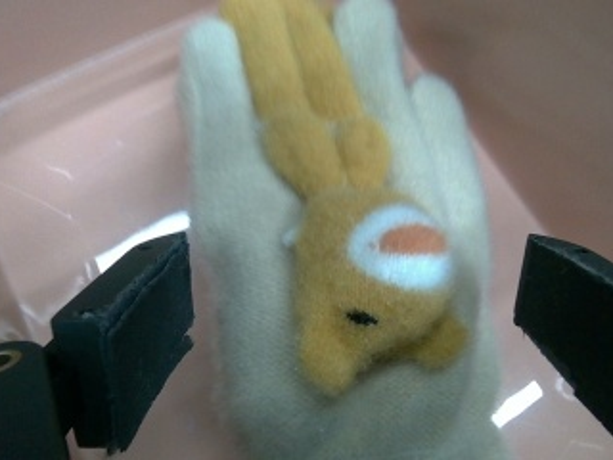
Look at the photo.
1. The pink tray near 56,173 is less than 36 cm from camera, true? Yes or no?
yes
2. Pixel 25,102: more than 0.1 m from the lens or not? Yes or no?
yes
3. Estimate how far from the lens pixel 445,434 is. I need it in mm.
108 mm, roughly.
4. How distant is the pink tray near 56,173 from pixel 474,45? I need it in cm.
Straight line: 16.2 cm.
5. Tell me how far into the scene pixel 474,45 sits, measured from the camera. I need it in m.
Somewhere near 0.147 m.
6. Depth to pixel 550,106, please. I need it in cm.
Depth: 12.9 cm.
